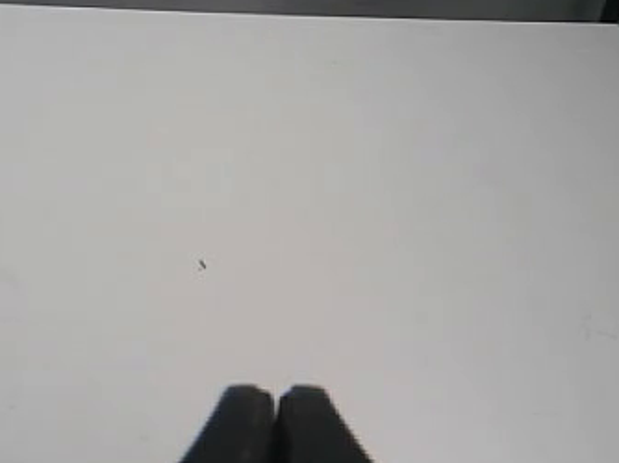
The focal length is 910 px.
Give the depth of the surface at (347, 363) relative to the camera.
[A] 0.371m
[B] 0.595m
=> [A] 0.371m
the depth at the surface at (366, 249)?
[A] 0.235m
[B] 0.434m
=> [B] 0.434m
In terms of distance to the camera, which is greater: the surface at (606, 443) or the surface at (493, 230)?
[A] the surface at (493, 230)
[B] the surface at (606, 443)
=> [A] the surface at (493, 230)
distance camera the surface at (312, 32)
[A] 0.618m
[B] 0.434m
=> [A] 0.618m
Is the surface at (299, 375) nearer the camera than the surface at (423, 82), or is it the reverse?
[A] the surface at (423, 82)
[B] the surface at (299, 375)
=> [B] the surface at (299, 375)
